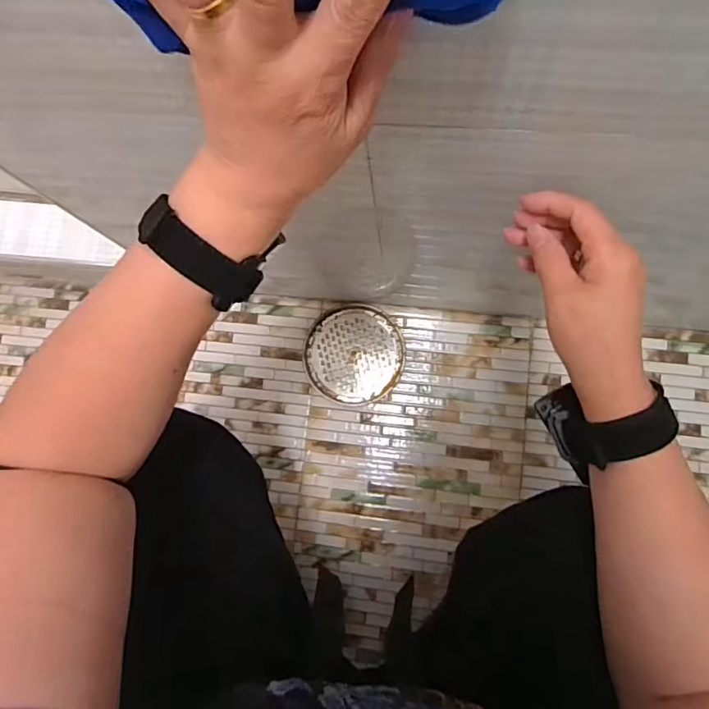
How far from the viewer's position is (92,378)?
0.26 metres

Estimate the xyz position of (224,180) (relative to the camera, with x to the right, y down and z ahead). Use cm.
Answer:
(-6.2, -8.2, 24.7)

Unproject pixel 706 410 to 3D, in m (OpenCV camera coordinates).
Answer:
(0.467, 0.075, 0.692)

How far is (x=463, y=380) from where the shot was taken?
28.84 inches

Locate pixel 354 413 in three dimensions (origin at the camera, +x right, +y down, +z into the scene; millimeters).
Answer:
(-1, 85, 744)

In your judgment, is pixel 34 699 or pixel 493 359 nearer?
pixel 34 699

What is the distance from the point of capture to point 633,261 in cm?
29.9

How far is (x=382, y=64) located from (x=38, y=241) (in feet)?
2.38

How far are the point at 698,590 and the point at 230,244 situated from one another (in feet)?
1.04

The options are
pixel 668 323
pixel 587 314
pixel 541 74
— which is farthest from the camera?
pixel 668 323

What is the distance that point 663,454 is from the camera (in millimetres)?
306

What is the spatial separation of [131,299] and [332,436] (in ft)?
1.65

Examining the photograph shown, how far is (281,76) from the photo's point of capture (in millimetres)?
197

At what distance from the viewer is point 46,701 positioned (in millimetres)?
211

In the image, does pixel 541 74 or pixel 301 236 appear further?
pixel 301 236

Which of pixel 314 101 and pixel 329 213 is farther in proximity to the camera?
pixel 329 213

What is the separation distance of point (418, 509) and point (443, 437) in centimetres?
10.4

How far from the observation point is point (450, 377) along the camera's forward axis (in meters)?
0.74

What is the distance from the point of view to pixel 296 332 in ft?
2.49

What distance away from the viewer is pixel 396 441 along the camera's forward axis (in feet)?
2.42

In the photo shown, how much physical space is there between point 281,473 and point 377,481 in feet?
0.45

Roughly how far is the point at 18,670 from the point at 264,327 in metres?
0.58

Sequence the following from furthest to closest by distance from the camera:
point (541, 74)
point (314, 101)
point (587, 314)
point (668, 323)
1. point (668, 323)
2. point (587, 314)
3. point (541, 74)
4. point (314, 101)
